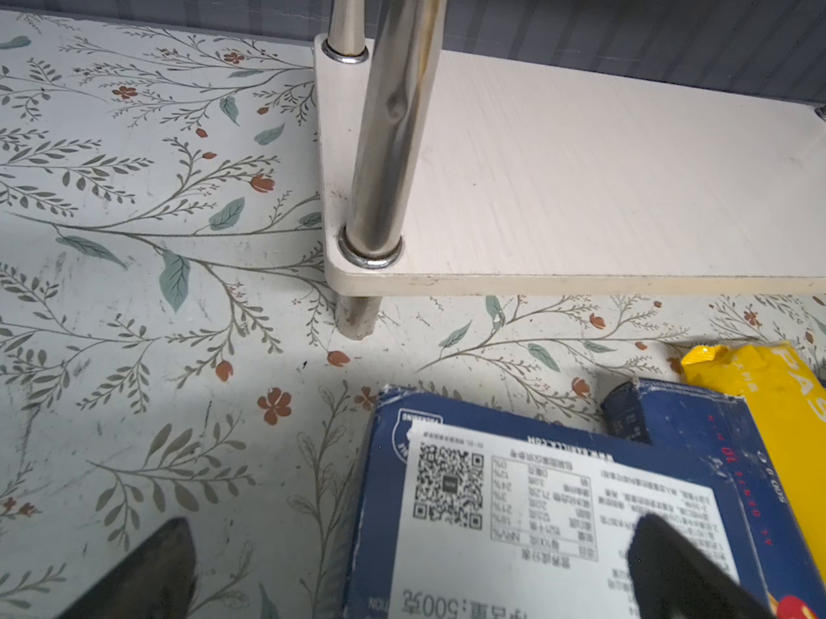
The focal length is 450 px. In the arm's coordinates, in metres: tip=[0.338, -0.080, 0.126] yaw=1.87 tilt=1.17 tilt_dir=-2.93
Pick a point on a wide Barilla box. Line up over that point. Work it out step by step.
Wide Barilla box: at (501, 503)
Spot straight below the gripper: (380, 579)
Gap right in the picture ≈ 0.038 m
Gap up in the picture ≈ 0.020 m
Picture right, in the arm's axes = (cos(yaw), sin(yaw)) = (cos(1.87), sin(1.87)) = (-0.295, 0.956)
Picture up, in the arm's axes = (-sin(yaw), cos(yaw)) = (-0.956, -0.295)
Move = gap right · picture right + gap up · picture up = 0.038 · (-0.295, 0.956) + 0.020 · (-0.956, -0.295) = (-0.030, 0.030) m
Goal = tip + move = (0.338, -0.080) + (-0.030, 0.030) = (0.308, -0.050) m
Distance to move = √((-0.030)² + 0.030²) = 0.042 m
Lined up before the move (within 0.02 m)? 0.042 ≥ 0.02, so no
